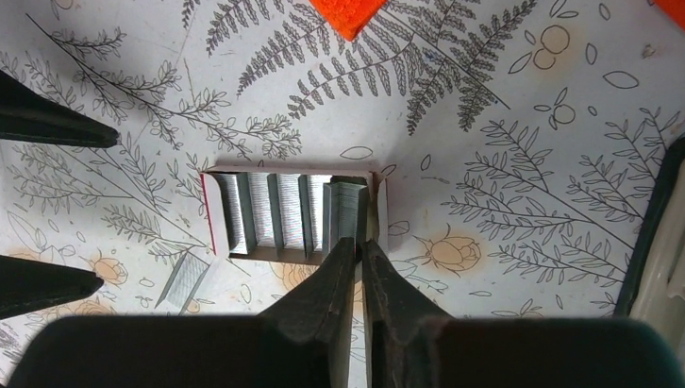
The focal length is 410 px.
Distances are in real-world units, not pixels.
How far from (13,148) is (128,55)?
0.085 m

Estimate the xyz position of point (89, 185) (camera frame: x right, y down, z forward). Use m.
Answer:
(-0.118, -0.004, 0.194)

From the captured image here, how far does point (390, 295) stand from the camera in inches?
3.56

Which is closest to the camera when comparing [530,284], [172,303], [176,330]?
[176,330]

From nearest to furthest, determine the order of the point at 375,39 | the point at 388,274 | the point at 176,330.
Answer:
the point at 176,330
the point at 388,274
the point at 375,39

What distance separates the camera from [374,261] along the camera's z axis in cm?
11.4

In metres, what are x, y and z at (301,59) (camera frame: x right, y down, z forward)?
(-0.015, -0.048, 0.147)

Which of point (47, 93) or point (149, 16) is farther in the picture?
point (47, 93)

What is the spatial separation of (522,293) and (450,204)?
1.90 inches

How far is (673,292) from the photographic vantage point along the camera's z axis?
13.1 cm

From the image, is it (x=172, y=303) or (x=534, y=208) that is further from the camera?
(x=172, y=303)

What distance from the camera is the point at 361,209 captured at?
6.08 inches

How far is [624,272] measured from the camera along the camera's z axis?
0.147 metres

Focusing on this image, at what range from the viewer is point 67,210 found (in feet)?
0.668

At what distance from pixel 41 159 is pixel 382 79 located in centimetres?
16.5

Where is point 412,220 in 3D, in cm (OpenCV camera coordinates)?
(2.8, 1.0, 16.0)

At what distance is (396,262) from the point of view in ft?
0.556

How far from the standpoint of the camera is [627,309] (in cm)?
15.0

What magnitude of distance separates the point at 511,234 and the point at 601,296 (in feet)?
0.144

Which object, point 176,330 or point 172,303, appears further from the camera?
point 172,303

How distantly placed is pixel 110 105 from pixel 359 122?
0.350 feet

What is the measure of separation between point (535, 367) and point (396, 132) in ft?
0.406

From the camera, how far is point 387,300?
0.087 m
